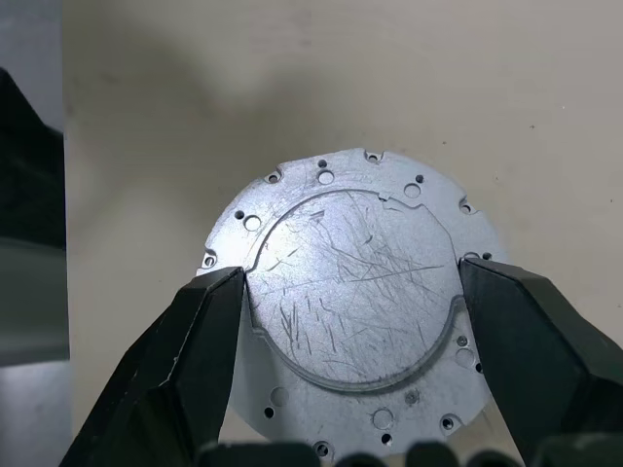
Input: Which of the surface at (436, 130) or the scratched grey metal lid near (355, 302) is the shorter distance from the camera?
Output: The scratched grey metal lid near (355, 302), I think.
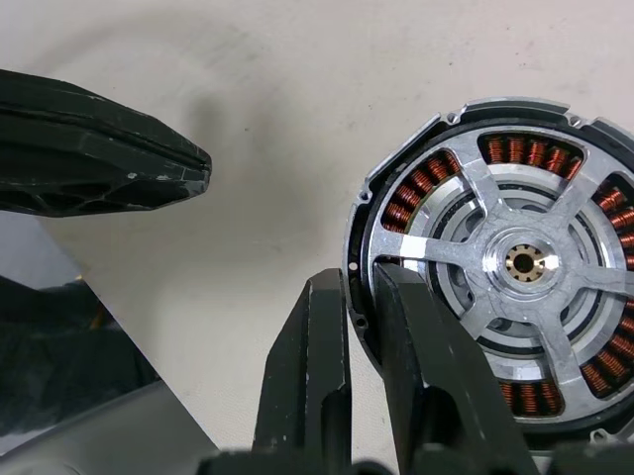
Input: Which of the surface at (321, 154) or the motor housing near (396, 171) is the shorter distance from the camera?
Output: The motor housing near (396, 171), I think.
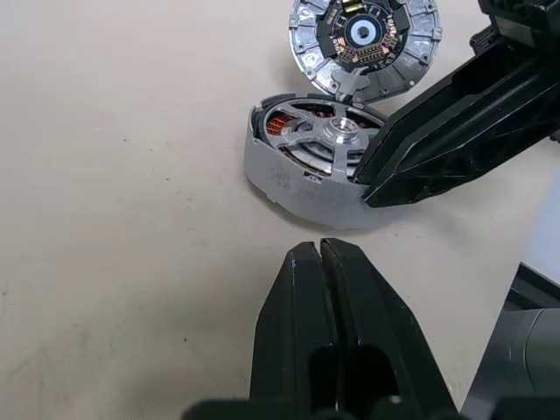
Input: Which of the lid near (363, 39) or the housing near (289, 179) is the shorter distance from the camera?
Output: The housing, I think.
